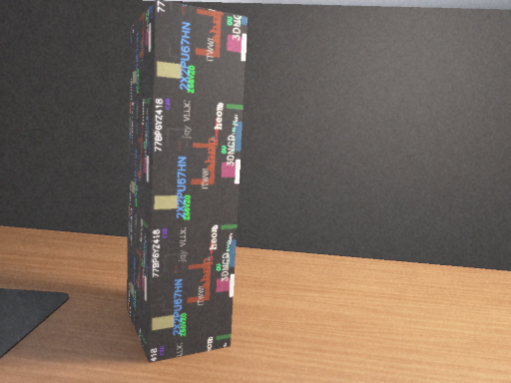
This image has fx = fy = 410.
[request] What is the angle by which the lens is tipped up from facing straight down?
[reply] 81 deg
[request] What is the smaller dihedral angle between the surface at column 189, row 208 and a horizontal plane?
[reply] 90 deg
